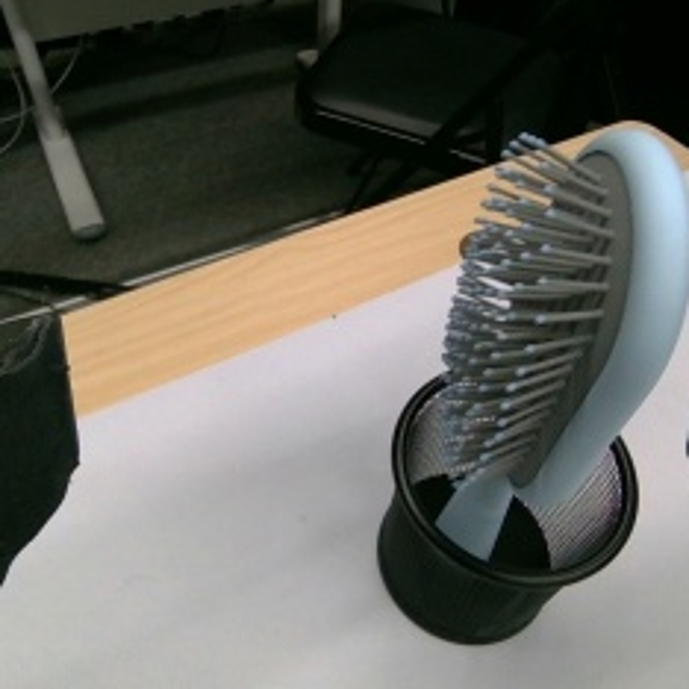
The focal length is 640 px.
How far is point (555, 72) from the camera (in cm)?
105.1
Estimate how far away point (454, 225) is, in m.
0.500
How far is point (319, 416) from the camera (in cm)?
35.9
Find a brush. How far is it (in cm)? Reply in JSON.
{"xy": [569, 304], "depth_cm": 14.5}
